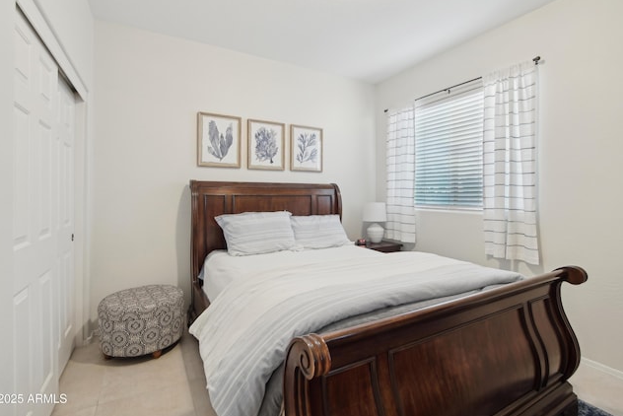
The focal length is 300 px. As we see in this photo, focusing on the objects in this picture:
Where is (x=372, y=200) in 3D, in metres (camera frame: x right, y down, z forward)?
(0.83, -0.10, 4.12)

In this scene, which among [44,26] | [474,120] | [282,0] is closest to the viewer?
[44,26]

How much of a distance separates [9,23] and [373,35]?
2.65 metres

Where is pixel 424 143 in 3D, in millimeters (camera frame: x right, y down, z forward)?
(1321, -757, 3509)

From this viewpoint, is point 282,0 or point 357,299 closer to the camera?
point 357,299

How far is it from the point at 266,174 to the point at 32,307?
229 cm

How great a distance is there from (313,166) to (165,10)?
205 centimetres

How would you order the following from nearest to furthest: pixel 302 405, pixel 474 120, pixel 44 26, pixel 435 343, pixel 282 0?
1. pixel 302 405
2. pixel 435 343
3. pixel 44 26
4. pixel 282 0
5. pixel 474 120

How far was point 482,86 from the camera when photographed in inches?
112

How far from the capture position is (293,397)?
912mm

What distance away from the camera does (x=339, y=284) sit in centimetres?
154

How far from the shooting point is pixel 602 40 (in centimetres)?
211

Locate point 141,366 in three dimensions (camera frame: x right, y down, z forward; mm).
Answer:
(-1232, 1146, 2171)

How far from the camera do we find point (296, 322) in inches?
46.1

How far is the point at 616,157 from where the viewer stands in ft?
6.75

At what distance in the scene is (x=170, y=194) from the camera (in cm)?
290

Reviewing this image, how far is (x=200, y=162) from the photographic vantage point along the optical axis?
3003mm

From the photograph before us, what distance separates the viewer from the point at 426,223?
341cm

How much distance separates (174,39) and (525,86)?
319 cm

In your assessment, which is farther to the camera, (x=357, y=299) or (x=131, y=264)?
(x=131, y=264)

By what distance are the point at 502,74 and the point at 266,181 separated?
247 centimetres

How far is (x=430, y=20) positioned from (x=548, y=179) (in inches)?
65.8

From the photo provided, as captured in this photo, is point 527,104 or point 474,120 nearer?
point 527,104
